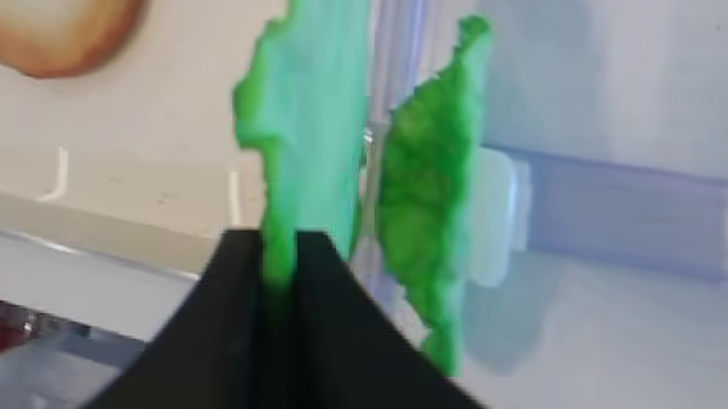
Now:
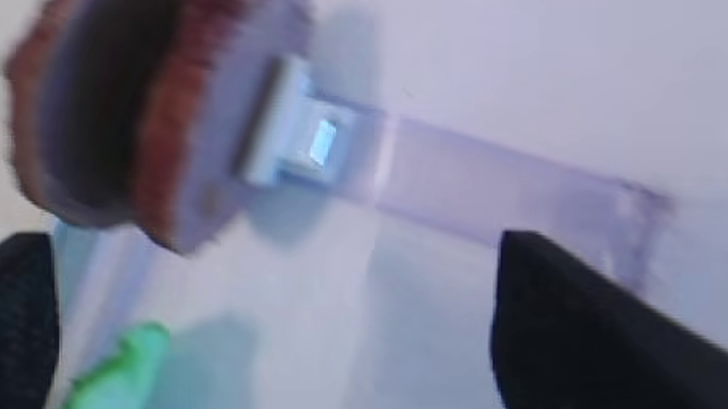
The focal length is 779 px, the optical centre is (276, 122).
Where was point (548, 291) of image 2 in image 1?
on the gripper
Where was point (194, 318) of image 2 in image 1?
hidden
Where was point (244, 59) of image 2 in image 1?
out of view
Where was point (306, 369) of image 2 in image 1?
[615, 57]
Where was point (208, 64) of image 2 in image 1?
out of view
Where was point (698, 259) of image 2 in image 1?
out of view
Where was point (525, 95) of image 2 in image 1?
out of view
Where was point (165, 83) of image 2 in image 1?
out of view
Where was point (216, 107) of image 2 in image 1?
out of view
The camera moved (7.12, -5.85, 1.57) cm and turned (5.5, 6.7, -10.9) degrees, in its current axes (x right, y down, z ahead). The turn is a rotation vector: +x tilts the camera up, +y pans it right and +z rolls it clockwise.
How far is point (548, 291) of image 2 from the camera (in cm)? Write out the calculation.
Same point in image 1: it moves with the camera, so can't triangulate
Depth ~ 10.1 cm
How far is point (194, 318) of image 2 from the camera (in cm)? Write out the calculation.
Same point in image 1: hidden, so can't triangulate
Depth ~ 26.6 cm
